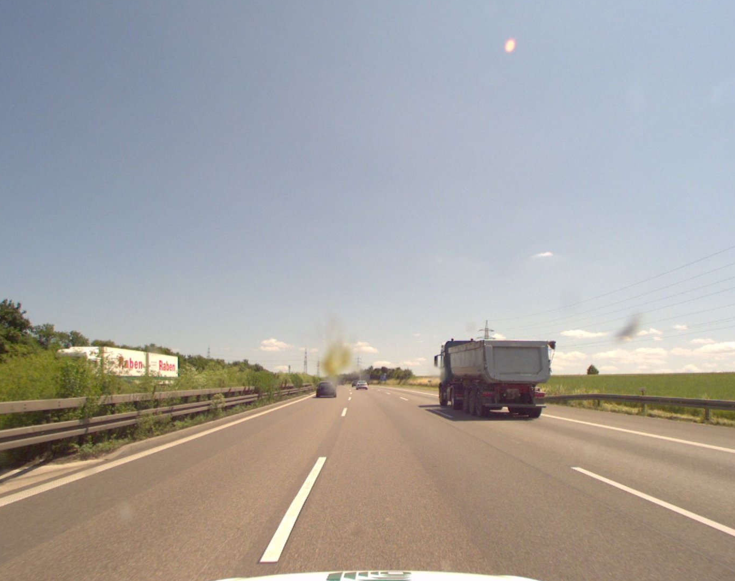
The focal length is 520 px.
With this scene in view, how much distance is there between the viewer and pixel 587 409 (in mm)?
23811

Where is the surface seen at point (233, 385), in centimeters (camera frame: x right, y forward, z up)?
(-631, 2413, -449)

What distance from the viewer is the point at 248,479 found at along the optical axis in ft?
25.0

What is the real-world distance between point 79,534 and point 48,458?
547cm

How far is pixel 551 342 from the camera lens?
19.1m

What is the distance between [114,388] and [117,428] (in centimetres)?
97

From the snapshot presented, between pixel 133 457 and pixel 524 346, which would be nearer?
pixel 133 457

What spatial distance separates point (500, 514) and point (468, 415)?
15671 mm

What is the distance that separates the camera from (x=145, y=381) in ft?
50.6

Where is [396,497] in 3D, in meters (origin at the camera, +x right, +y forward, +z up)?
(0.38, 6.32, -2.61)

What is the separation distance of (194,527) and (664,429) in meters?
13.8

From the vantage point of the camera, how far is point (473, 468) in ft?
27.0

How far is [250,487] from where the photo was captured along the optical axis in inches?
275

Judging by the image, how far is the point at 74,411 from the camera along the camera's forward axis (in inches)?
399

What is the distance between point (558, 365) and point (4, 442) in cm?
1670

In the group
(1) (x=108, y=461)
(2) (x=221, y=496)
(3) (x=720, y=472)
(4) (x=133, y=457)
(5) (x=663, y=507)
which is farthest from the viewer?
(4) (x=133, y=457)

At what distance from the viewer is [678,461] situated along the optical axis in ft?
29.0

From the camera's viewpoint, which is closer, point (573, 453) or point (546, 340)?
point (573, 453)

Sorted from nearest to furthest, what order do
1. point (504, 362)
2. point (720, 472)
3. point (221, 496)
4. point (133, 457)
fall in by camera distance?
1. point (221, 496)
2. point (720, 472)
3. point (133, 457)
4. point (504, 362)

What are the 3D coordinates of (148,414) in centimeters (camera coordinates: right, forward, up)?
(-537, 1237, -302)

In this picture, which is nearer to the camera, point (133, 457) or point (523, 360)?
point (133, 457)

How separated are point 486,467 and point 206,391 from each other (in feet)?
43.7

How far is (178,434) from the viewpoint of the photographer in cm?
1372
